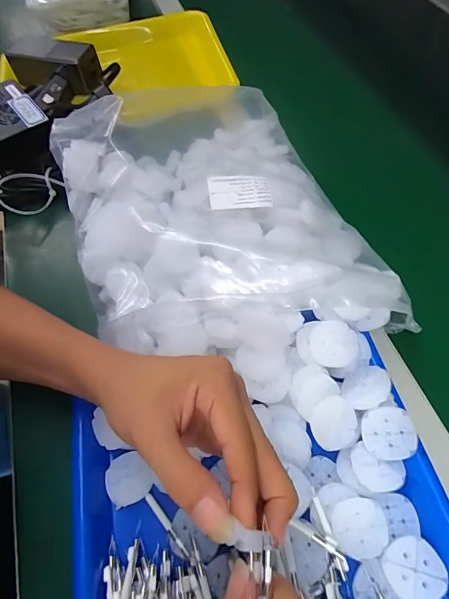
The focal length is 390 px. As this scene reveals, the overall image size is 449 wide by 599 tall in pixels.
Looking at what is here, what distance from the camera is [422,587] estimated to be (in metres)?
0.243

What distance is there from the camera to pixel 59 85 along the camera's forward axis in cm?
52.1

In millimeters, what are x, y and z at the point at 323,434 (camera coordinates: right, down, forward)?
(71, 97, 280)

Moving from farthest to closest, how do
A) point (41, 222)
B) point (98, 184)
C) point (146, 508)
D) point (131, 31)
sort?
point (131, 31) > point (41, 222) > point (98, 184) > point (146, 508)

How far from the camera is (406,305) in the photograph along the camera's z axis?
318 mm

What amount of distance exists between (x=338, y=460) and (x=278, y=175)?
28.8cm

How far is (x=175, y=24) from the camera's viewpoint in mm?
628

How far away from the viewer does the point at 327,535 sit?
257 mm

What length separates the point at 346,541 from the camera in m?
0.259

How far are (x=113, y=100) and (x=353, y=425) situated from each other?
15.06 inches

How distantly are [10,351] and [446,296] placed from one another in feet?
2.082

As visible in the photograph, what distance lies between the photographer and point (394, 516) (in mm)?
271

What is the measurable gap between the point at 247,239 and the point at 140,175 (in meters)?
0.150

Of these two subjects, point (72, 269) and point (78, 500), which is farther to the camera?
point (72, 269)

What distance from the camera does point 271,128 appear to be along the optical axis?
0.475 metres

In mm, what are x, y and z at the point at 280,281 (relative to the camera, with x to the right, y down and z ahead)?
(43, -14, 300)

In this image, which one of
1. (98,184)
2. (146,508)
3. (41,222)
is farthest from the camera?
(41,222)

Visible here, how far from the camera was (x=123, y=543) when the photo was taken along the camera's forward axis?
0.918 ft

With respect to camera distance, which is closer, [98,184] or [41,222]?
[98,184]

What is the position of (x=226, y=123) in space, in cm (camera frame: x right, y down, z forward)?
(0.2, -22.1, 49.0)

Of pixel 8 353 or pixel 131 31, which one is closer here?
pixel 8 353

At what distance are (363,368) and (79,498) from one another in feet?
0.803

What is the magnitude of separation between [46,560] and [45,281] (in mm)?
303
